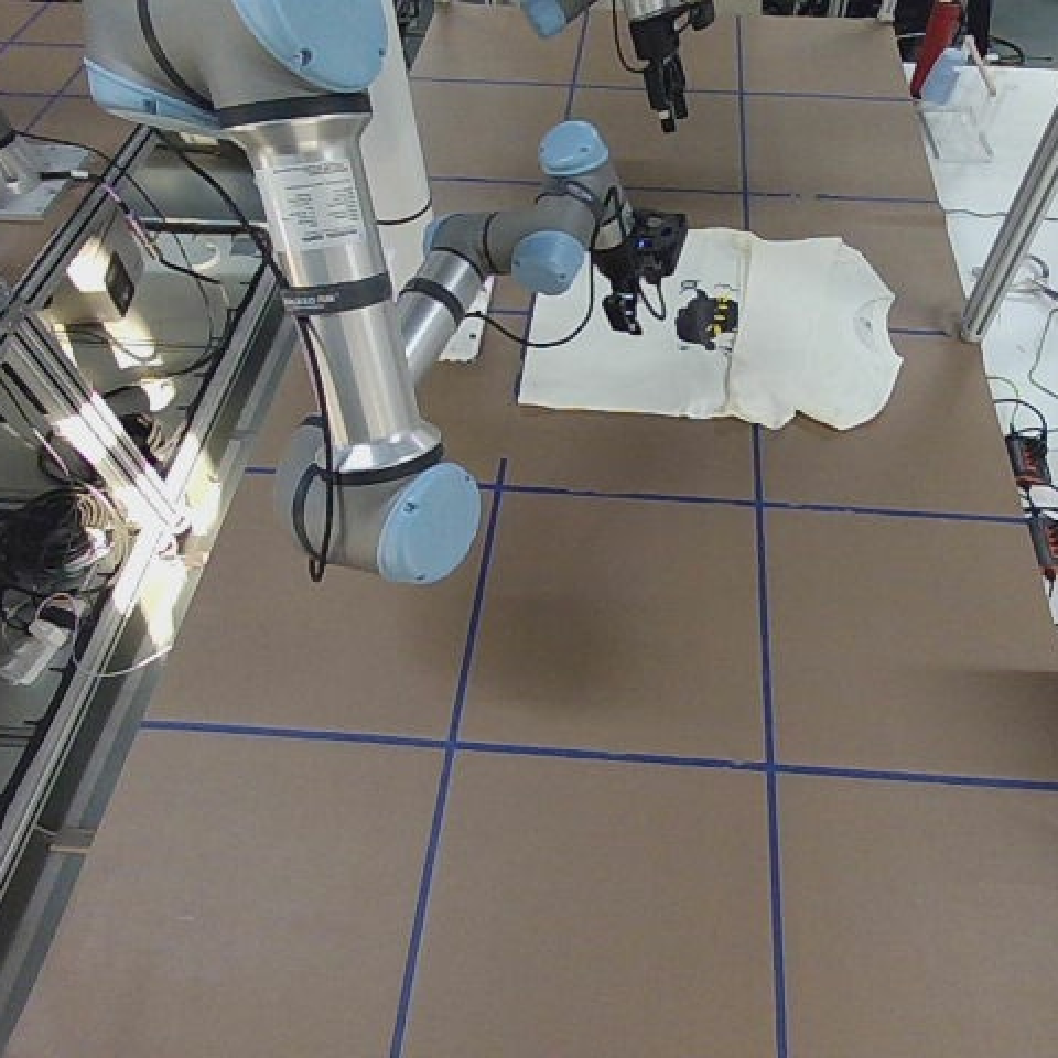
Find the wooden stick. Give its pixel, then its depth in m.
(968, 40), 1.938 m
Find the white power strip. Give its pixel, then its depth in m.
(42, 640), 1.844 m
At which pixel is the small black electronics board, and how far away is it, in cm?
(1028, 452), 137.3 cm
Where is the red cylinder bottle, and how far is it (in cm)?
(942, 34), 197.2 cm
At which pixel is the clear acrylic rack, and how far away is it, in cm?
(957, 104), 191.7 cm
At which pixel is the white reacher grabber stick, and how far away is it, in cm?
(1032, 272), 170.9 cm
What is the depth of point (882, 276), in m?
1.540
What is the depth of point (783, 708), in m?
1.047
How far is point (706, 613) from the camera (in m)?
1.127
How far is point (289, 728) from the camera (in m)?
1.030
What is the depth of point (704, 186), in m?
1.702
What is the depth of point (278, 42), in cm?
55.7
